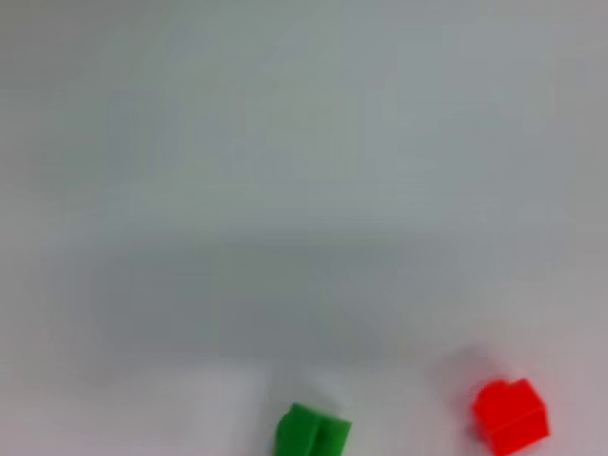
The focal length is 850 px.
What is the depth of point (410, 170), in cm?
23.8
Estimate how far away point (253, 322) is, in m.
0.235
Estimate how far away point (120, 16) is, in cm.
25.6
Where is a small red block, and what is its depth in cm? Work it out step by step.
Pixel: (511, 417)
Opposite edges: (478, 430), (540, 399)
Size in the image = sqrt((540 - 478)^2 + (430 - 399)^2) = 69 px
Physical size: about 1.8 cm
Distance = focal length * physical size / size in the image = 850 * 1.8 / 69 = 22.2 cm
